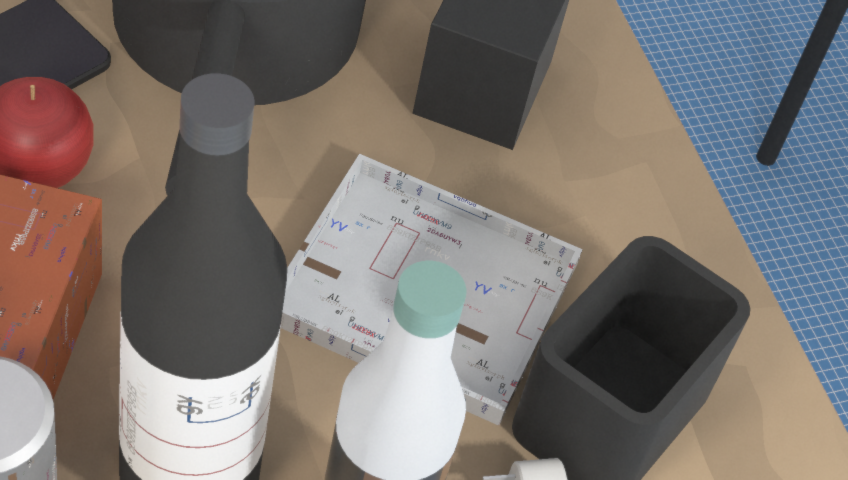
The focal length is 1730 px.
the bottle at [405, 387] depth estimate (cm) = 78.5
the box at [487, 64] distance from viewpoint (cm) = 106.9
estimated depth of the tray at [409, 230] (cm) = 106.3
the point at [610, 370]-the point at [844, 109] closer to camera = point at [610, 370]
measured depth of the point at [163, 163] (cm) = 107.1
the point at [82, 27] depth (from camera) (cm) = 112.0
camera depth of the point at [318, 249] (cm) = 104.4
